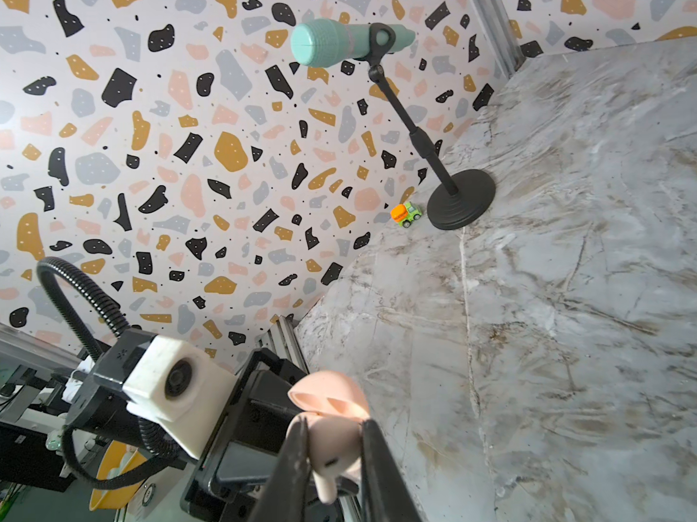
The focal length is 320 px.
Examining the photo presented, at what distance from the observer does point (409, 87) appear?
659mm

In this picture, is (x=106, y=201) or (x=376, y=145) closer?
(x=106, y=201)

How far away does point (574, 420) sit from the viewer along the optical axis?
1.004 ft

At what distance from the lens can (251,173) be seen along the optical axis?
610 millimetres

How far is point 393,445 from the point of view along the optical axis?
40.3 cm

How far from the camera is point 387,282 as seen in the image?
0.570 meters

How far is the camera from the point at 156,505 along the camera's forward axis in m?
0.650

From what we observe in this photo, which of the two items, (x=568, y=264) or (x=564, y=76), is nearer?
(x=568, y=264)

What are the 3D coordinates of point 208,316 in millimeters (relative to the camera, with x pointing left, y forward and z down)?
(299, 677, 111)

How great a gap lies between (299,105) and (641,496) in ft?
2.102

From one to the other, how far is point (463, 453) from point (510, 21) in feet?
2.414

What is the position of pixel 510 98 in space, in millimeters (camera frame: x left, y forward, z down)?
(-310, 628, -294)

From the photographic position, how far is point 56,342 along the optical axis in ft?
1.903

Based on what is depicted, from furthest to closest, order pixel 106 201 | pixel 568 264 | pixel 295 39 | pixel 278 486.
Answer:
pixel 106 201 → pixel 568 264 → pixel 295 39 → pixel 278 486

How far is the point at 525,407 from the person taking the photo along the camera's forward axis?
336 millimetres

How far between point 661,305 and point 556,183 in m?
0.201

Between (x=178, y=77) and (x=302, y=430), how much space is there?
60.3 cm

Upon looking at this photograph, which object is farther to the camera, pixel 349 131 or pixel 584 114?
pixel 349 131

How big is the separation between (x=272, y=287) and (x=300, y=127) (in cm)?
31.9

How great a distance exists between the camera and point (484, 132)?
62.1 centimetres

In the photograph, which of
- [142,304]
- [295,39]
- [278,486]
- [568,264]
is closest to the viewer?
[278,486]

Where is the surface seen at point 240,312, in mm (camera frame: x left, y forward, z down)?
(239, 701, 106)

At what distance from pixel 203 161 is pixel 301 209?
8.02 inches
